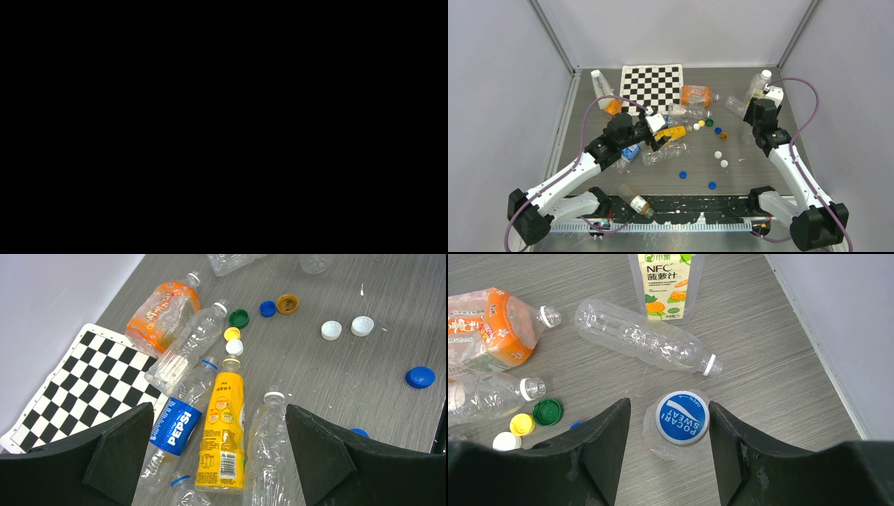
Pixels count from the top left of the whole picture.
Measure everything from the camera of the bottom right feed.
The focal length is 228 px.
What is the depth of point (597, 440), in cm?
8.8
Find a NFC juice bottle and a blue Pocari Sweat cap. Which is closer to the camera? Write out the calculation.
NFC juice bottle: at (666, 285), depth: about 25.4 cm
Blue Pocari Sweat cap: at (682, 417), depth: about 11.9 cm
Compare the depths: 11.9 < 25.4
Closer: blue Pocari Sweat cap
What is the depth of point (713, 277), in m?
0.382
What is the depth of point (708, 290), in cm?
37.6
